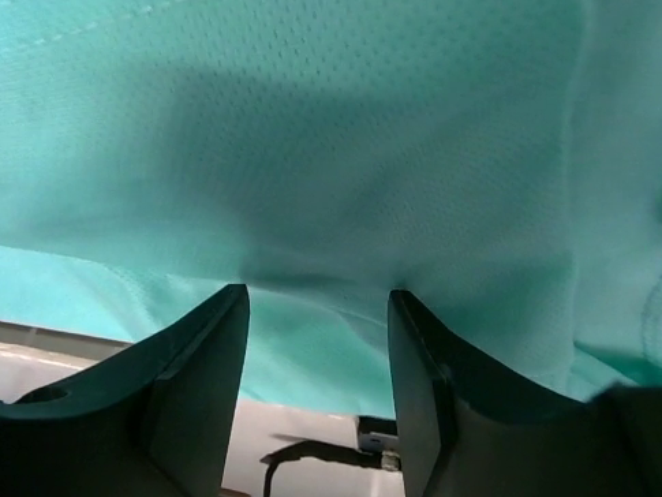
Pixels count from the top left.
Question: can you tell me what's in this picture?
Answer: it's a close-up of teal fabric with a dotted mesh texture and visible seams, with two black gripper fingers in front and a black cable with a connector on a pale surface below.

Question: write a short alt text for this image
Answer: a dark two-fingered gripper reaches over teal mesh-like fabric.

Question: What's nearer the camera in this picture, the spot at (395,202) or the spot at (619,124)?
Answer: spot at (619,124)

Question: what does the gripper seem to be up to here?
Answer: handling a piece of fabric

